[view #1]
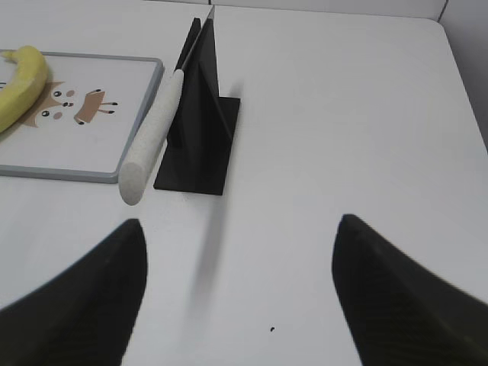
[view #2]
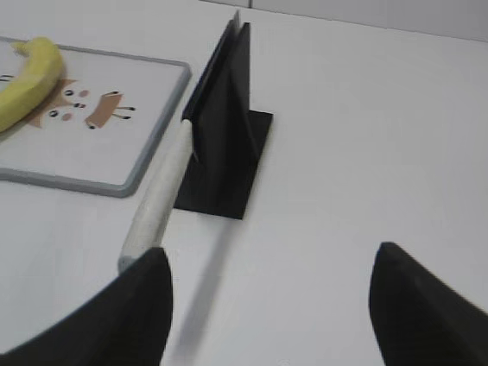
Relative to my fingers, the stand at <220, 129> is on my left.
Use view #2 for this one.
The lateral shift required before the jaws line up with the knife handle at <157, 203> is 72 mm left.
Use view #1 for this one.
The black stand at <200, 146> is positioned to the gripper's left.
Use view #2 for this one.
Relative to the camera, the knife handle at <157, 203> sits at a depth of 271 mm.
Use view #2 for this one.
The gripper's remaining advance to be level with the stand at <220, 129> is 272 mm.
